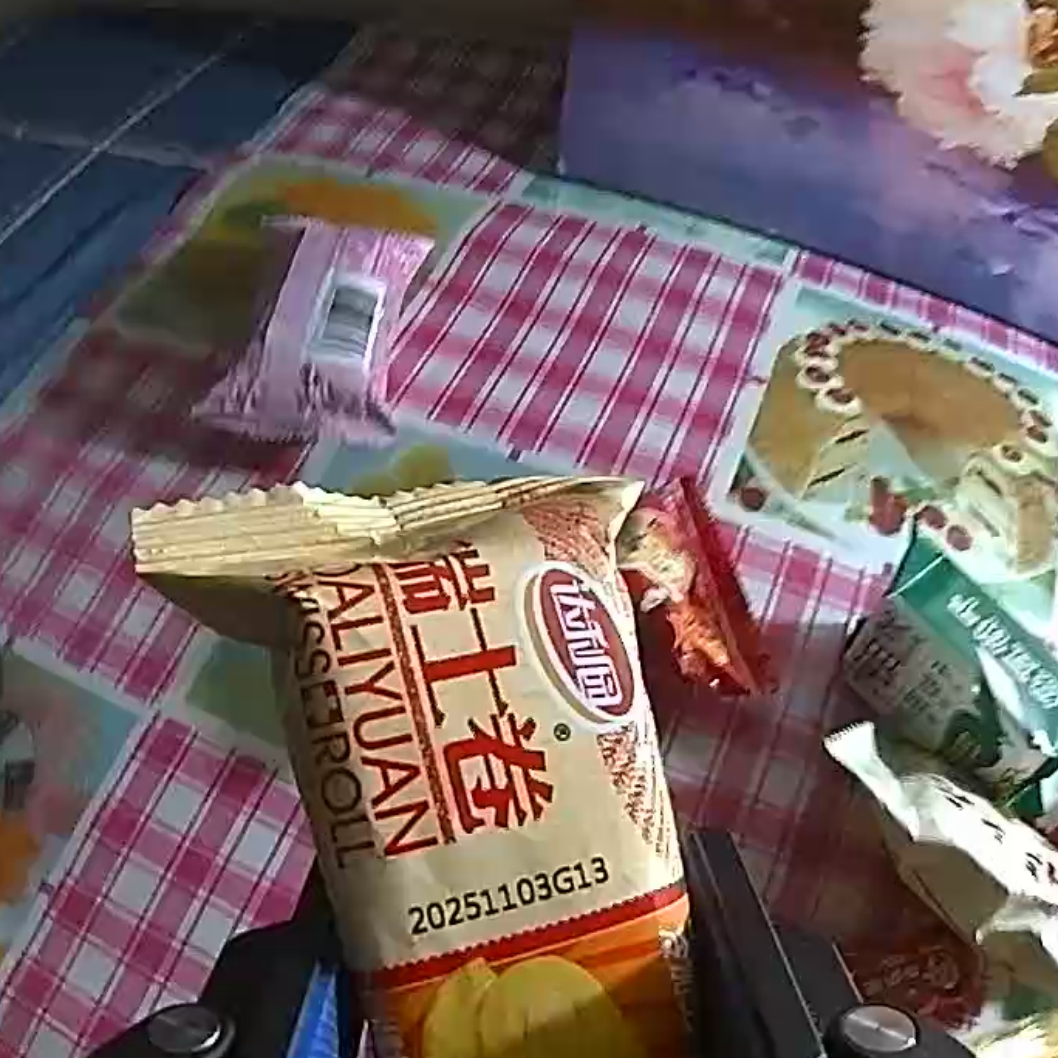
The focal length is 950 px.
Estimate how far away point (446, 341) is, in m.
0.332
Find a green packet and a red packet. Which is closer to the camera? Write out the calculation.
Green packet: pixel (967, 685), depth ≈ 22.1 cm
Red packet: pixel (687, 616), depth ≈ 24.9 cm
Depths: 22.1 < 24.9
Answer: green packet
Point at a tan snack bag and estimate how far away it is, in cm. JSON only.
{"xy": [506, 877], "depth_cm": 9.5}
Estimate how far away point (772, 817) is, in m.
0.246
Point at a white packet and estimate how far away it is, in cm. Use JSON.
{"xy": [973, 871], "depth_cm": 19.6}
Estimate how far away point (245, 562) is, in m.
0.108
